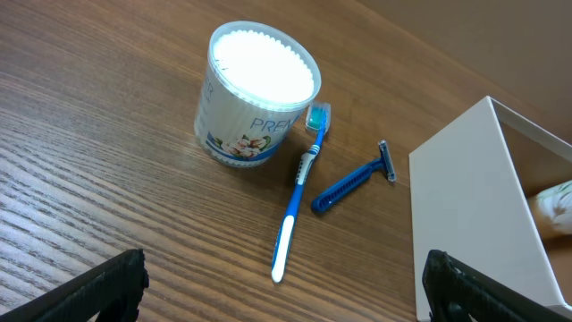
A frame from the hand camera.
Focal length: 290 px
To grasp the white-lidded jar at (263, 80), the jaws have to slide left.
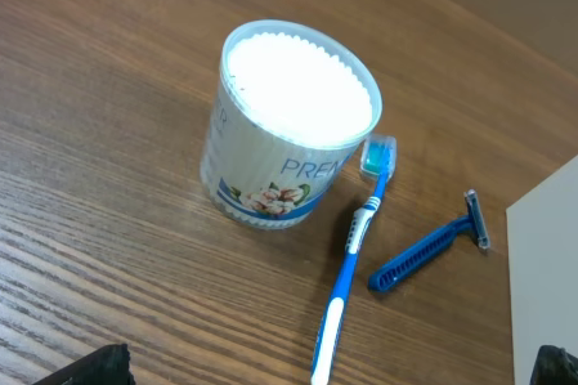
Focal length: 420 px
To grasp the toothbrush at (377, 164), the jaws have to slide right.
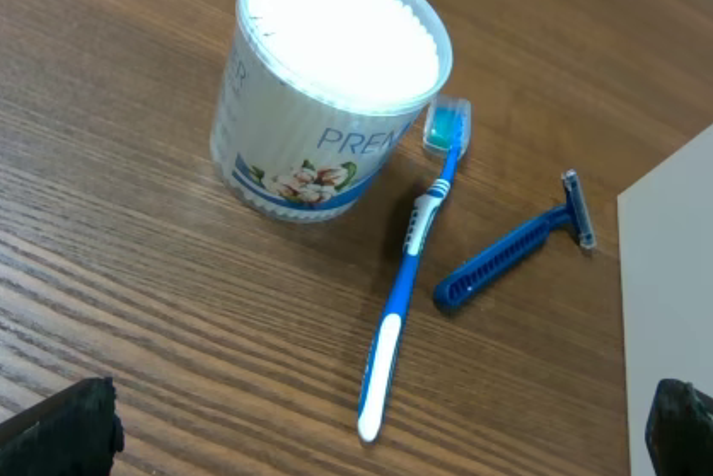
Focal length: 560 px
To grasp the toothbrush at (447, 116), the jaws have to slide right.
